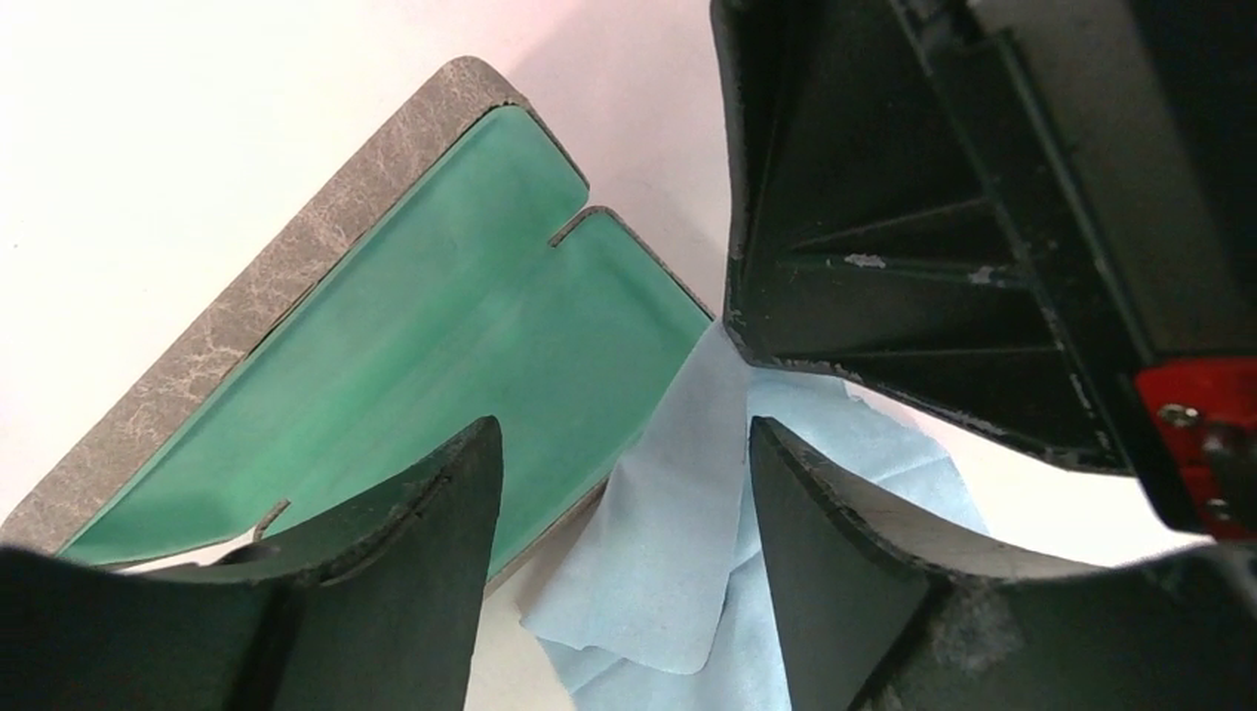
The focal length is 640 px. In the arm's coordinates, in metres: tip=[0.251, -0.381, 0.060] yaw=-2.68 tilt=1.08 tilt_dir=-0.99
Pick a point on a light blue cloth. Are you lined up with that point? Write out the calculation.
Light blue cloth: pixel (652, 625)
Spot straight below the gripper: (647, 441)
Offset right in the picture ≈ -0.004 m
Offset up in the picture ≈ -0.053 m
Picture right, in the arm's axes = (cos(yaw), sin(yaw)) = (cos(-2.68), sin(-2.68)) = (-0.895, -0.445)
Picture up, in the arm's axes = (-sin(yaw), cos(yaw)) = (0.445, -0.895)
Move = offset right * picture right + offset up * picture up = -0.004 * (-0.895, -0.445) + (-0.053) * (0.445, -0.895) = (-0.020, 0.049) m
New position = tip + move = (0.251, -0.381) + (-0.020, 0.049) = (0.231, -0.332) m
Distance to move = sqrt((-0.020)^2 + 0.049^2) = 0.053 m
Lined up (within 0.02 m)? 0.053 >= 0.02, so no
